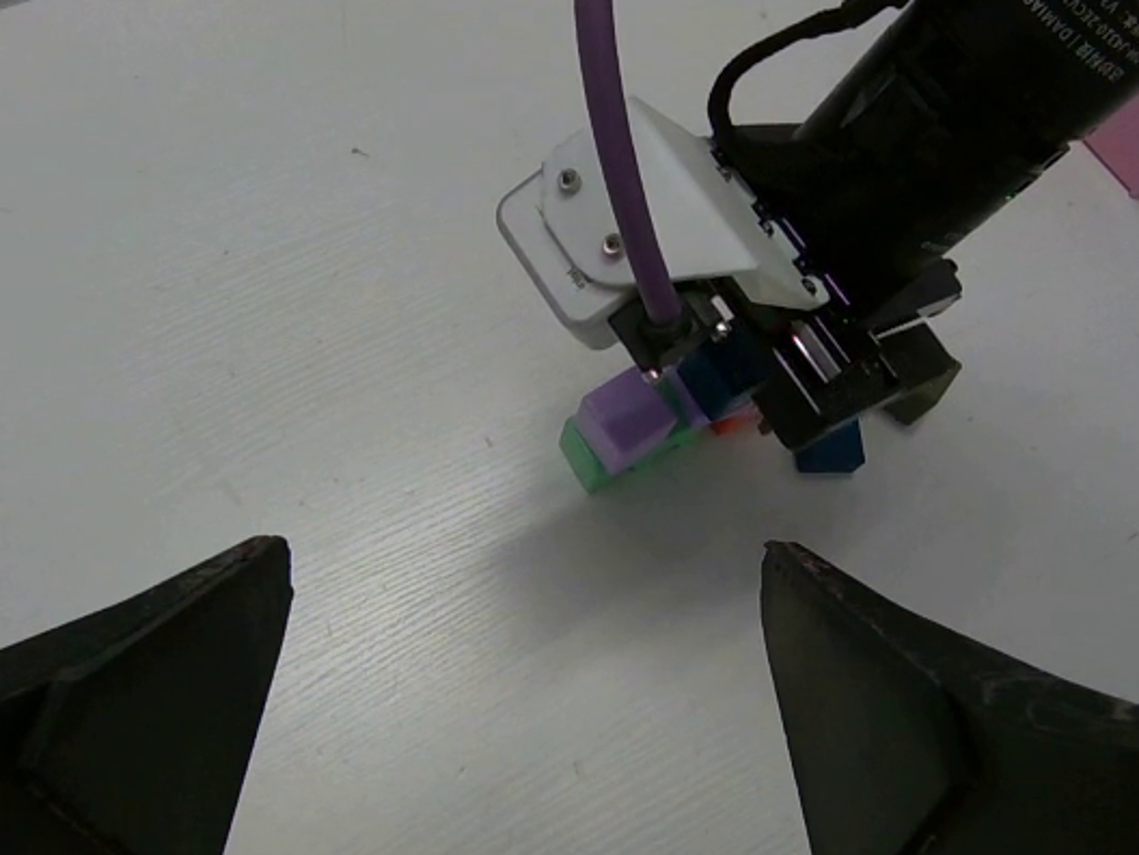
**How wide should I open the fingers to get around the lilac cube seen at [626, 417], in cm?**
I'd say 3.6 cm.

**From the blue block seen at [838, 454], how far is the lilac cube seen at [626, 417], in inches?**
Close to 4.7 in.

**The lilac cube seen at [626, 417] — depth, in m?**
Estimated at 0.350 m.

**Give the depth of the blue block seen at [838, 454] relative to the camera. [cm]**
It's 40.5 cm away.

